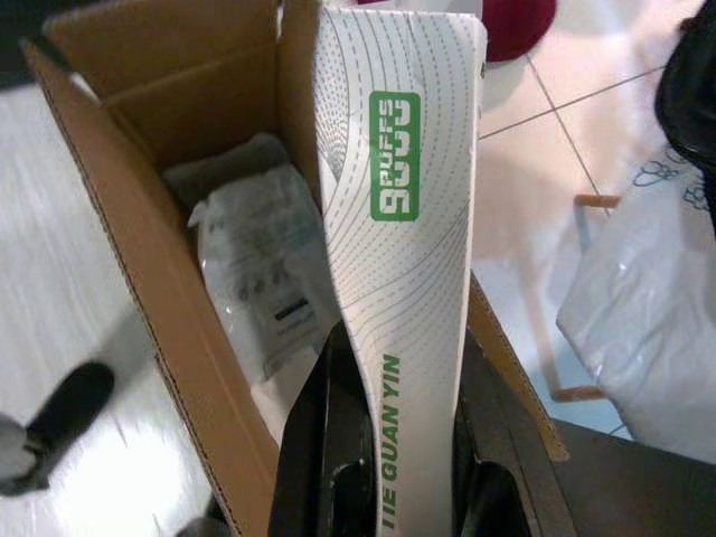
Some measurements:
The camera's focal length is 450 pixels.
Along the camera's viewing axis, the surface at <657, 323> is 52.6 centimetres out.
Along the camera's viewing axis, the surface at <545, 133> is 83.7 centimetres out.
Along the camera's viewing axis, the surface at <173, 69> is 35.6 centimetres out.
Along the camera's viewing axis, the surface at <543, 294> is 77.6 centimetres out.
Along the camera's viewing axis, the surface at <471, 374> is 7.3 centimetres out.
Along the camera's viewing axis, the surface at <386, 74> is 6.3 centimetres out.
